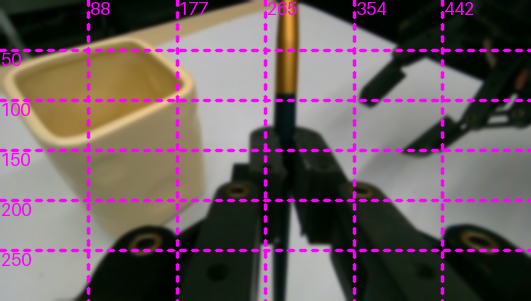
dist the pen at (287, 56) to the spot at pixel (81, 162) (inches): 4
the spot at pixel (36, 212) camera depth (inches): 8
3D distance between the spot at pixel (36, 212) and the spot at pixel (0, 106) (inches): 6
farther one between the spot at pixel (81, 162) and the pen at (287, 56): spot at pixel (81, 162)
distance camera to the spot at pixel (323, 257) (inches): 8
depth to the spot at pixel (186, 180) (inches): 8
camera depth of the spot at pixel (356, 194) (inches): 3
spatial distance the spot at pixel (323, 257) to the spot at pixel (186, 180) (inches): 5
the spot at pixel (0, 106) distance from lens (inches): 11
